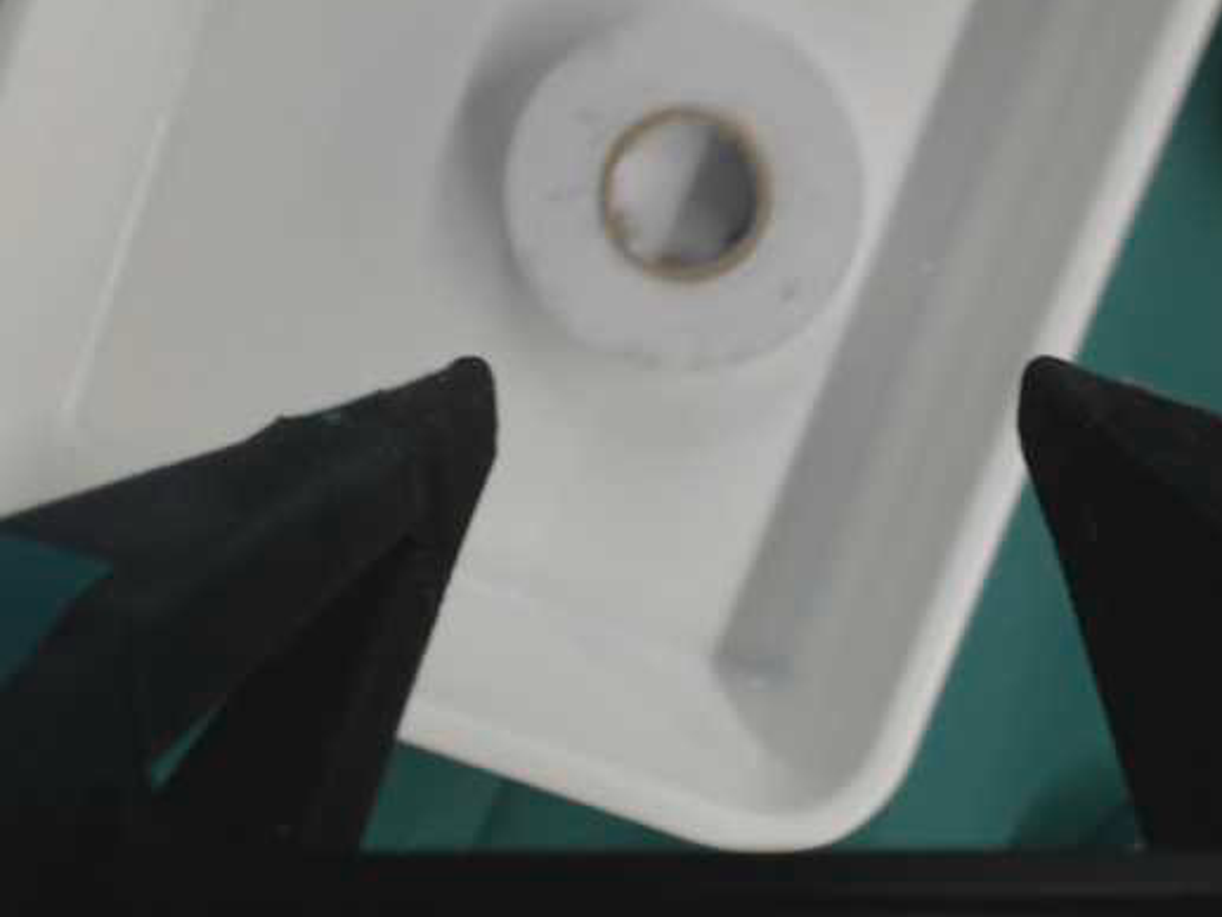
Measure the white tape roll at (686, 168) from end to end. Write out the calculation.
Physical size ≈ 7.5 cm
Endpoints: (504, 190), (861, 190)
Size in the image = 861 - 504 = 357 px
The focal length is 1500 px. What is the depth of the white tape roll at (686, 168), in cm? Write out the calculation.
Depth = focal length · physical size / size in the image = 1500 · 7.5 / 357 = 31.5 cm
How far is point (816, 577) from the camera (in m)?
0.35
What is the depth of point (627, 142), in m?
0.31
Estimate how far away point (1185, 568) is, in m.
0.12
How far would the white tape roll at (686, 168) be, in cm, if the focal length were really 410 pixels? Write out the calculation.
Depth = focal length · physical size / size in the image = 410 · 7.5 / 357 = 8.6 cm
